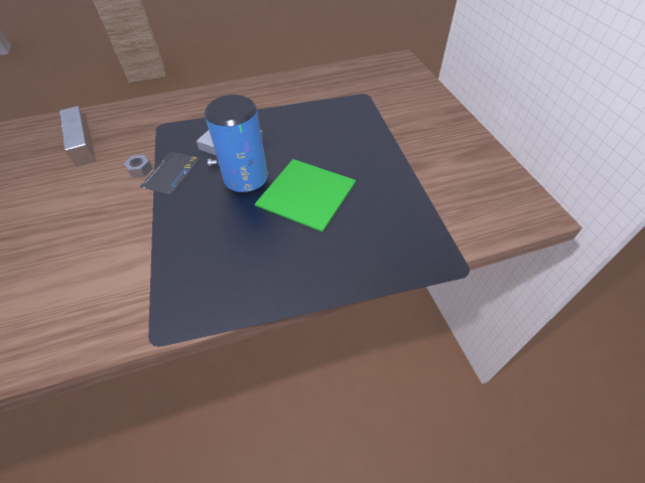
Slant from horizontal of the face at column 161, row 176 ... 0 deg
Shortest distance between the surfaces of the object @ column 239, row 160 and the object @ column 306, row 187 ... 1.0 cm
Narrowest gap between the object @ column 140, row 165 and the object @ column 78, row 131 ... 6.5 cm
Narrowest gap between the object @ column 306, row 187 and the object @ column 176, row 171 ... 12.7 cm
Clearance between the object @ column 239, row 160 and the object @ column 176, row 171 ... 5.8 cm
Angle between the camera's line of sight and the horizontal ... 52 deg
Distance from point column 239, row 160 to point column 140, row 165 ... 17.7 cm
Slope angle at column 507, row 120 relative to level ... 90 deg
